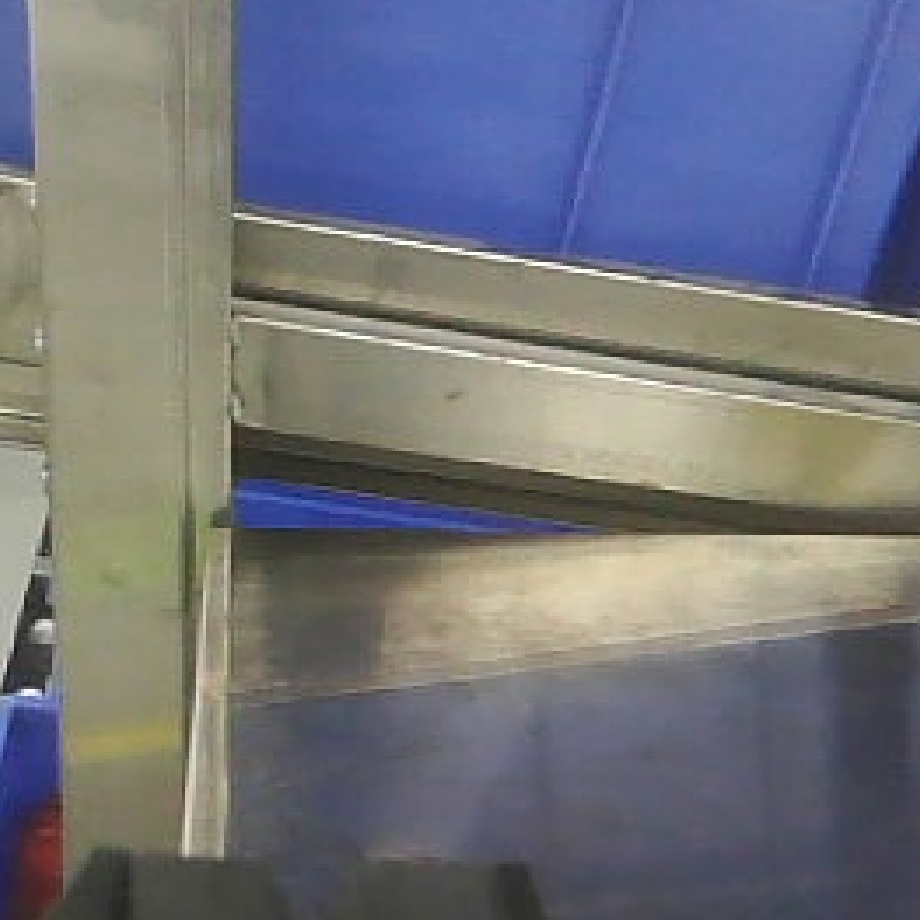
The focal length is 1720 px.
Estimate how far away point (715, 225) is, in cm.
68.1
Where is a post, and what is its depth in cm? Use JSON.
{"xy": [124, 330], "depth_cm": 58.0}
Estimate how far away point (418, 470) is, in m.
0.628
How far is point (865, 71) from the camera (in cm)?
66.0
